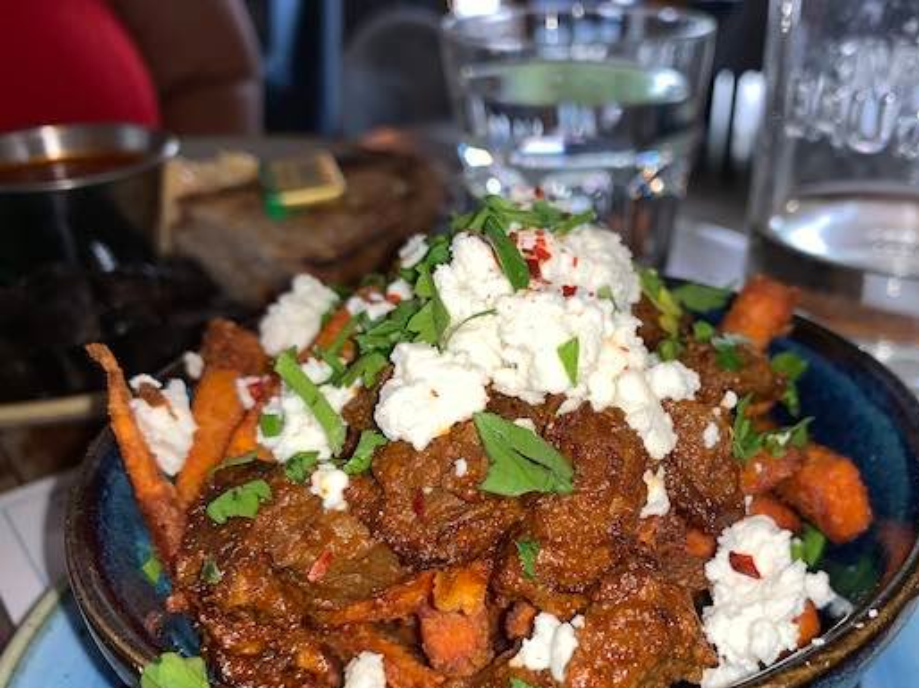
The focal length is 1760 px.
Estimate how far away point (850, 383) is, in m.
0.438
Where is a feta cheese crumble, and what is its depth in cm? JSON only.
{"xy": [533, 342], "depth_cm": 36.6}
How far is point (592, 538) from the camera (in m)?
0.364
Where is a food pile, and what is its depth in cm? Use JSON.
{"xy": [487, 488], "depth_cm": 36.3}
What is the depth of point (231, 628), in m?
0.372
